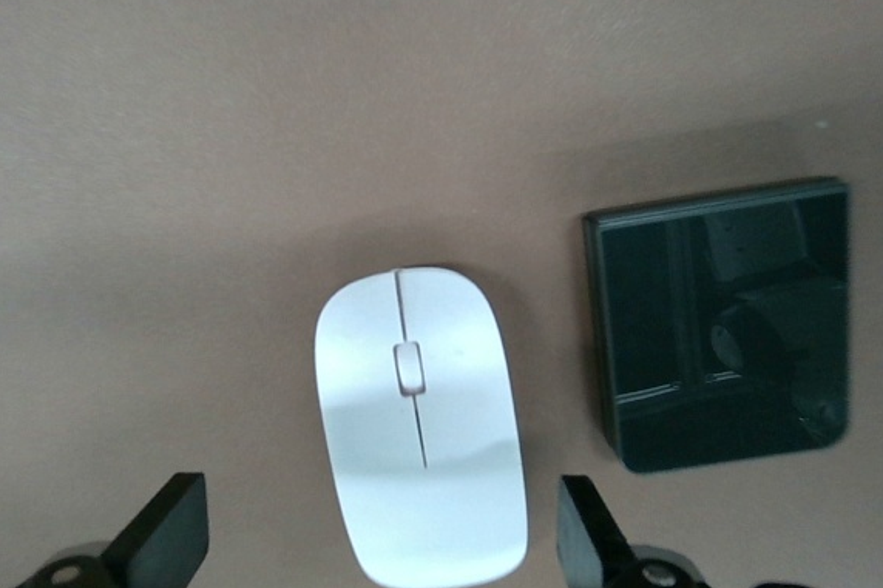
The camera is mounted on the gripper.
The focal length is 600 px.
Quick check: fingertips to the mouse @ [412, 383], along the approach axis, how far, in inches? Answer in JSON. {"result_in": 0.4}
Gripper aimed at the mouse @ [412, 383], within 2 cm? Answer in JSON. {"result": false}
